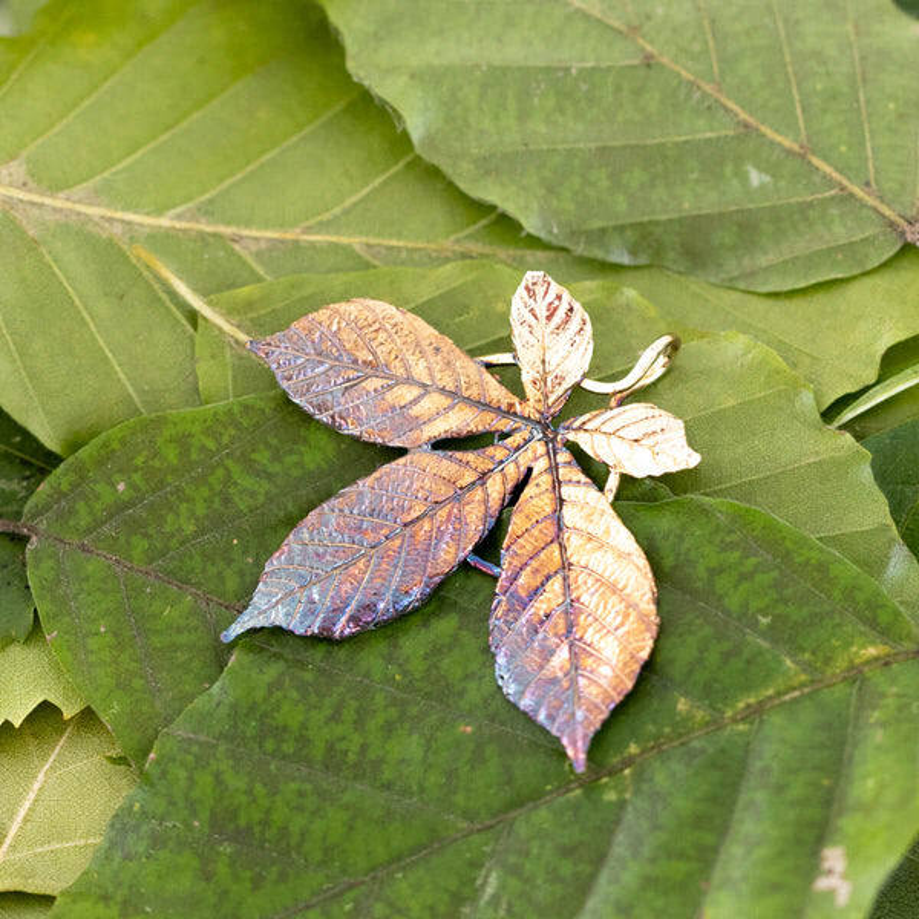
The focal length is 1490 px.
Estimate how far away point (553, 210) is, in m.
0.17
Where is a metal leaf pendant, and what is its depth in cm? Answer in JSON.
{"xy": [463, 492], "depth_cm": 14.8}
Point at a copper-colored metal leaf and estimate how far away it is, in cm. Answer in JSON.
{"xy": [570, 604], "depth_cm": 14.1}
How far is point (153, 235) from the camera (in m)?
0.17
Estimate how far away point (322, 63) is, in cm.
17.8
